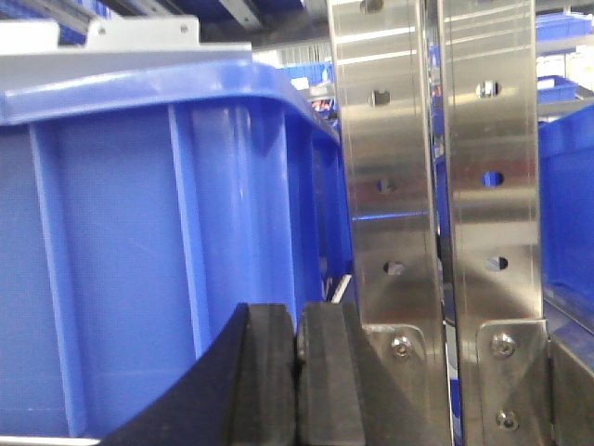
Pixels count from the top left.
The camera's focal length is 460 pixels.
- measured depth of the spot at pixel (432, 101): 25.0 centimeters
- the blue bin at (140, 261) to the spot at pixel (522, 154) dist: 20.1 centimeters
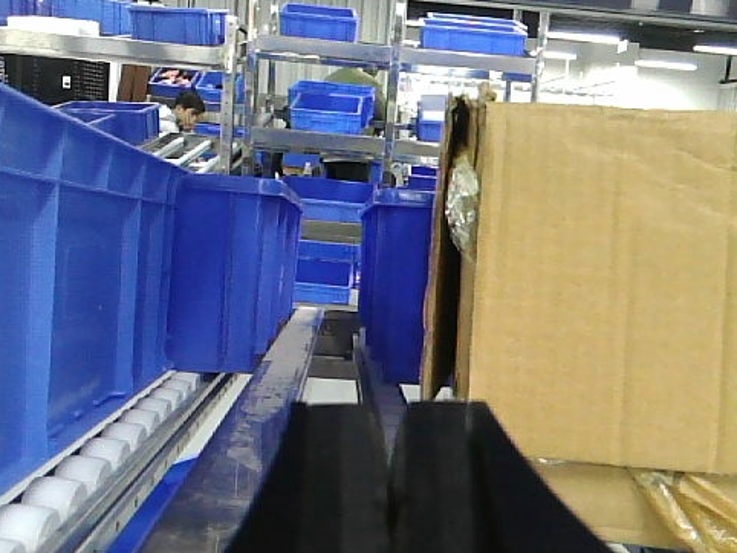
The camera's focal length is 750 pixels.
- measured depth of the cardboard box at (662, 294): 33.9 centimeters
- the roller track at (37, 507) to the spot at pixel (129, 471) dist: 11.6 centimeters
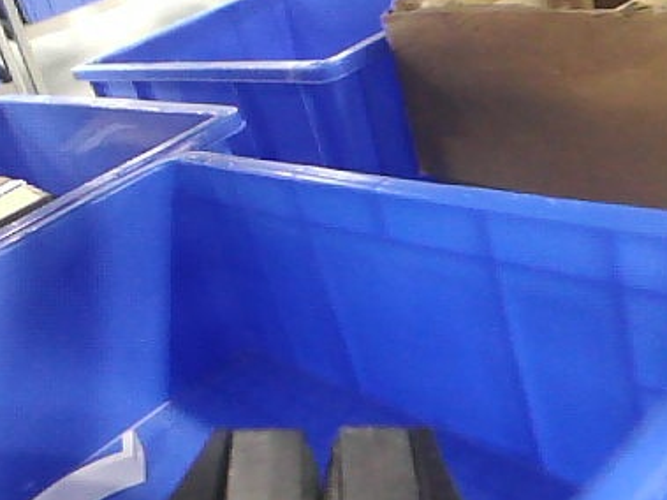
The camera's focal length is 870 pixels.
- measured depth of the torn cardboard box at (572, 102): 60.1 centimeters
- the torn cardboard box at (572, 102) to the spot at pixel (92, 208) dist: 33.0 centimeters
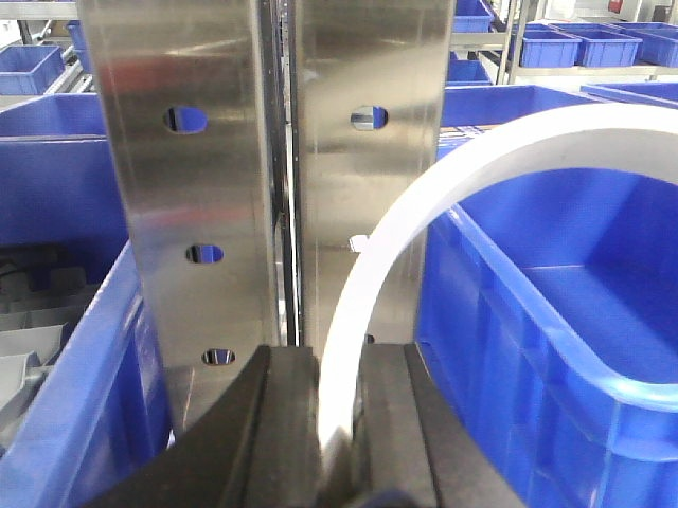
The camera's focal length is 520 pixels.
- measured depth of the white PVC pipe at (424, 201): 11.7 centimeters
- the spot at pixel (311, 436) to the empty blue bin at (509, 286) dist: 22.3 centimeters
